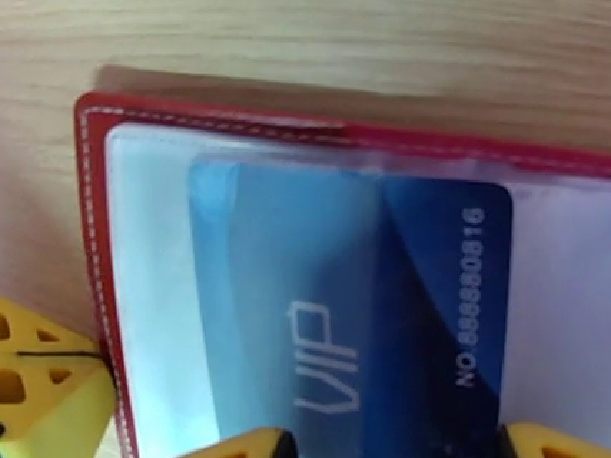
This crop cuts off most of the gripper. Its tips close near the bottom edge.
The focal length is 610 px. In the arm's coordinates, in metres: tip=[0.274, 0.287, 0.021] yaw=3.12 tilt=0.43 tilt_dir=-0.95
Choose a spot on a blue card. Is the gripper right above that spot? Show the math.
Blue card: pixel (422, 307)
Spot straight below the gripper: (399, 451)
Gap right in the image ≈ 0.003 m
Gap up in the image ≈ 0.028 m
Image right, in the arm's axes = (cos(yaw), sin(yaw)) = (cos(3.12), sin(3.12)) = (-1.000, 0.022)
Image up, in the arm's axes = (-sin(yaw), cos(yaw)) = (-0.022, -1.000)
Move = gap right · image right + gap up · image up = 0.003 · (-1.000, 0.022) + 0.028 · (-0.022, -1.000) = (-0.004, -0.028) m
Goal = tip + move = (0.274, 0.287) + (-0.004, -0.028) = (0.270, 0.259) m
Length of the move = √((-0.004)² + (-0.028)²) = 0.028 m
Lined up (within 0.02 m)? 0.028 ≥ 0.02, so no
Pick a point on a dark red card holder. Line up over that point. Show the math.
Dark red card holder: pixel (225, 120)
Spot straight below the gripper: (399, 451)
Gap right in the image ≈ -0.033 m
Gap up in the image ≈ 0.053 m
Image right, in the arm's axes = (cos(yaw), sin(yaw)) = (cos(3.12), sin(3.12)) = (-1.000, 0.022)
Image up, in the arm's axes = (-sin(yaw), cos(yaw)) = (-0.022, -1.000)
Move = gap right · image right + gap up · image up = -0.033 · (-1.000, 0.022) + 0.053 · (-0.022, -1.000) = (0.032, -0.054) m
Goal = tip + move = (0.274, 0.287) + (0.032, -0.054) = (0.306, 0.233) m
Length of the move = √(0.032² + (-0.054)²) = 0.063 m
Lined up before moving (within 0.02 m)? 0.063 ≥ 0.02, so no
